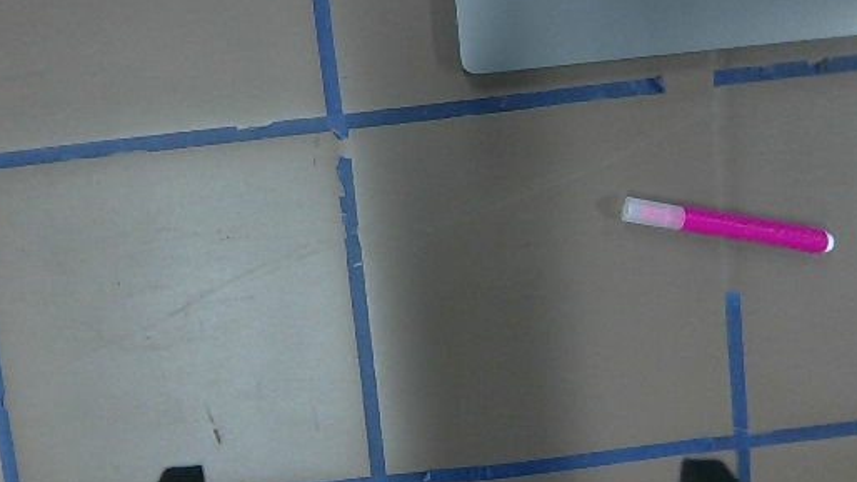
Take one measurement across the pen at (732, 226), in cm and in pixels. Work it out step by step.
Real size ≈ 13.6 cm
Edges: (622, 208), (834, 244)
Apparent size = √((834 − 622)² + (244 − 208)²) = 215 px
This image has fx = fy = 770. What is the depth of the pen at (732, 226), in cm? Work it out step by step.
Depth = focal length × real size ÷ apparent size = 770 × 13.6 ÷ 215 = 48.7 cm
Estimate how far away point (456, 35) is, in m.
0.483
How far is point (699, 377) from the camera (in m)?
0.506
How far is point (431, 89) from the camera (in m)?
0.487
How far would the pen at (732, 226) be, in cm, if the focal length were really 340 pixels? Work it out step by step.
Depth = focal length × real size ÷ apparent size = 340 × 13.6 ÷ 215 = 21.5 cm
